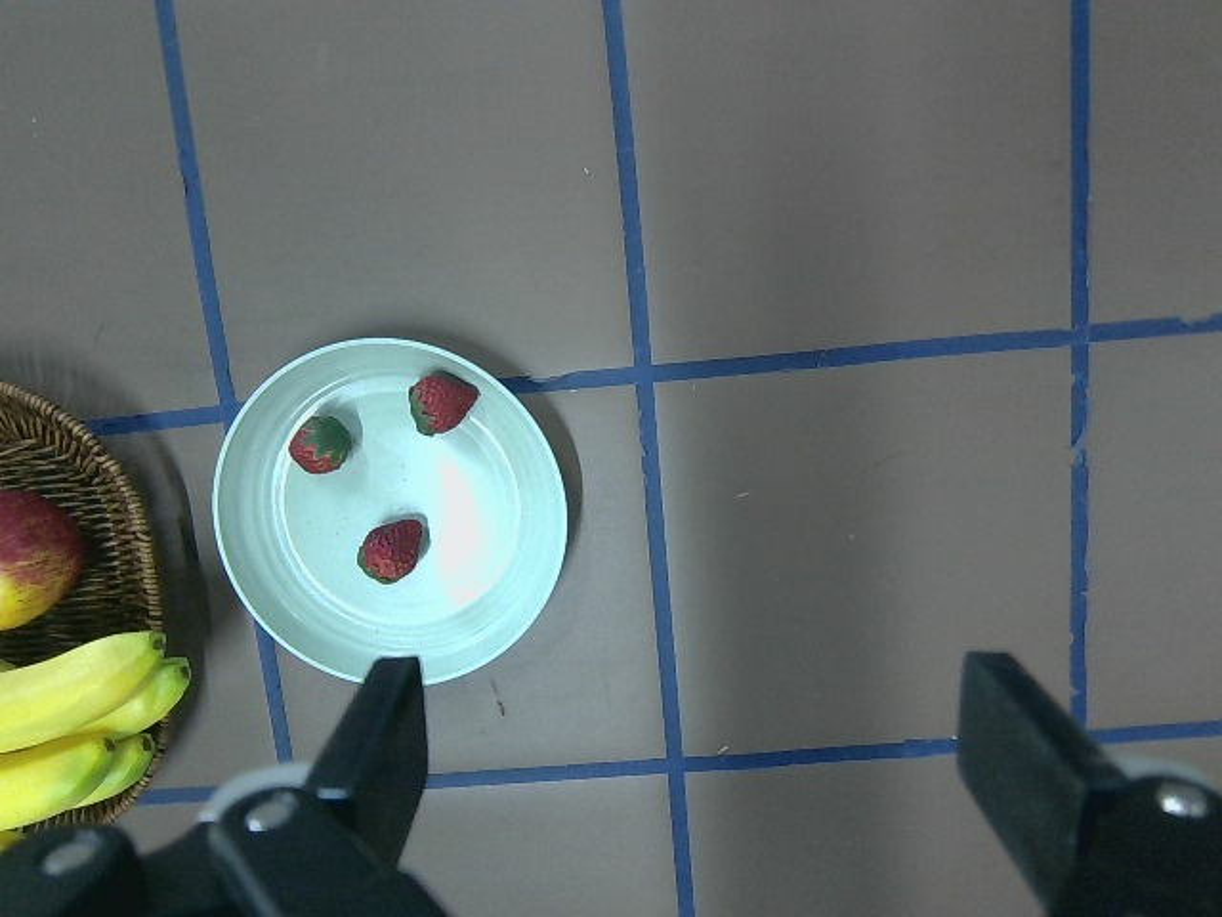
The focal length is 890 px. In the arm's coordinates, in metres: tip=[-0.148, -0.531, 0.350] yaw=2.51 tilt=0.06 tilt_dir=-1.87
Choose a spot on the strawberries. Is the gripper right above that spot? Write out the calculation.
Strawberries: at (323, 444)
Spot straight below the gripper: (673, 431)
Offset right in the image ≈ -0.187 m
Offset up in the image ≈ 0.000 m
Image right, in the arm's axes = (cos(yaw), sin(yaw)) = (cos(2.51), sin(2.51)) = (-0.807, 0.590)
Image up, in the arm's axes = (-sin(yaw), cos(yaw)) = (-0.590, -0.807)
Move = offset right · image right + offset up · image up = -0.187 · (-0.807, 0.590) + 0.000 · (-0.590, -0.807) = (0.151, -0.110) m
Target = tip + move = (-0.148, -0.531) + (0.151, -0.110) = (0.003, -0.641) m
Length of the move = √(0.151² + (-0.110)²) = 0.187 m
Lined up (within 0.02 m)? 0.187 ≥ 0.02, so no
